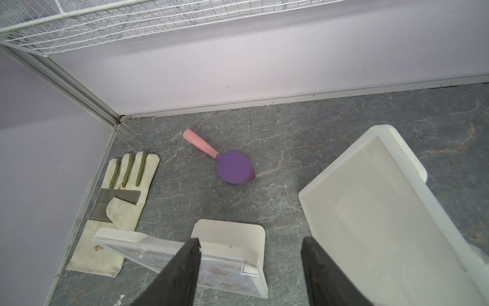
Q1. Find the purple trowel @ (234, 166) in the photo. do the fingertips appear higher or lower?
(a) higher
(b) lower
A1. (b) lower

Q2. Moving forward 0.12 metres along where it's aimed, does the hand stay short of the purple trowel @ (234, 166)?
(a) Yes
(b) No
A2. (a) Yes

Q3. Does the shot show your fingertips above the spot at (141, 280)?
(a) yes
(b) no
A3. (a) yes

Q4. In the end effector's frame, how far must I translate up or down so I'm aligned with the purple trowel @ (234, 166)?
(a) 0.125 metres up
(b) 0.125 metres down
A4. (b) 0.125 metres down

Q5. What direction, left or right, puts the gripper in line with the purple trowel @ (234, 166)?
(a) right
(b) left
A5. (b) left

